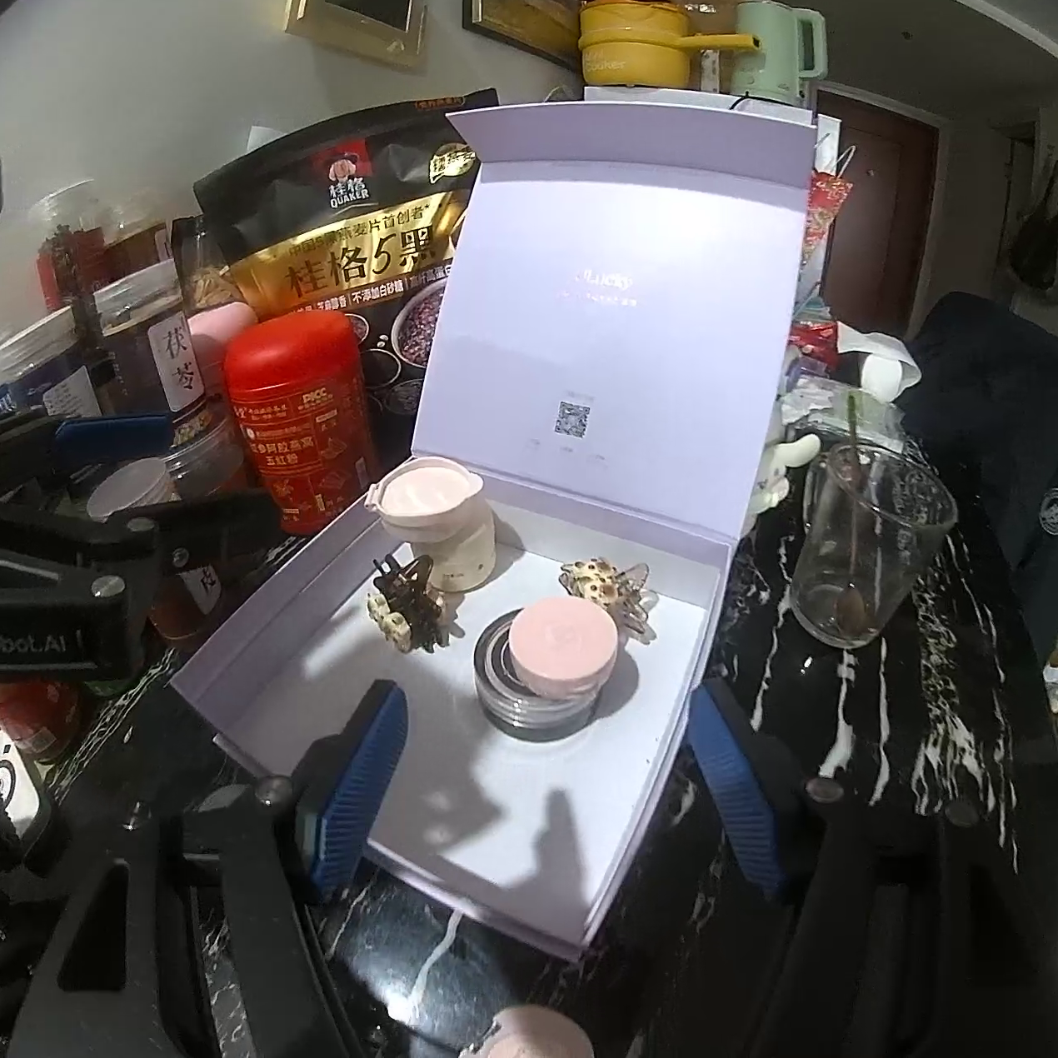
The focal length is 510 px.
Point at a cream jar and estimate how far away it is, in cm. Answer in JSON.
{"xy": [441, 517], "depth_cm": 27.2}
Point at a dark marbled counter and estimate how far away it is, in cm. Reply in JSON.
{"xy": [877, 726], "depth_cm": 24.7}
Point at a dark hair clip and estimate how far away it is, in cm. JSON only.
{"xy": [406, 605], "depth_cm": 27.7}
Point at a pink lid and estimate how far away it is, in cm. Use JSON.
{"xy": [562, 646], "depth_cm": 22.8}
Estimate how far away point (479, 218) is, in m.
0.30
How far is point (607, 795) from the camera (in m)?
0.23
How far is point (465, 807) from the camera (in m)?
0.22
